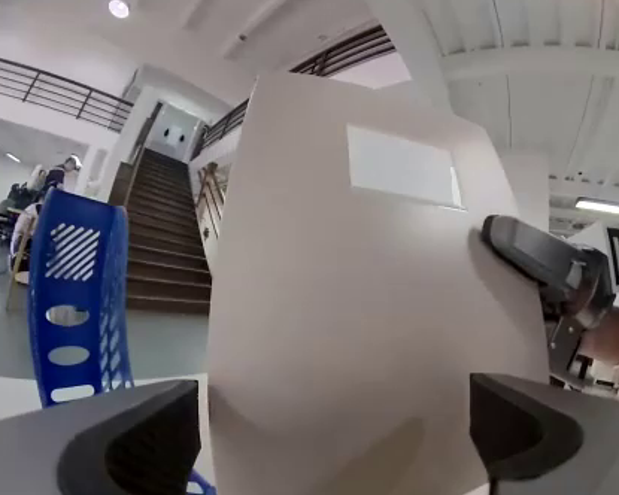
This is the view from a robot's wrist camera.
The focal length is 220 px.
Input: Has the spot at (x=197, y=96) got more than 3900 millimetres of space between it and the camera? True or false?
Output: true
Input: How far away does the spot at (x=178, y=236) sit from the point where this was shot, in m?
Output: I'd estimate 3.239 metres.
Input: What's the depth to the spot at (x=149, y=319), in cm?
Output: I'd estimate 191.3 centimetres.
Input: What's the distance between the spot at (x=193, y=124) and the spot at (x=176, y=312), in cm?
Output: The distance is about 750.0 centimetres.
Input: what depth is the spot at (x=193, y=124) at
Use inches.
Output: I'd estimate 282.6 inches.
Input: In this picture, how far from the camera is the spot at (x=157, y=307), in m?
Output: The spot at (x=157, y=307) sits about 2.140 metres away.
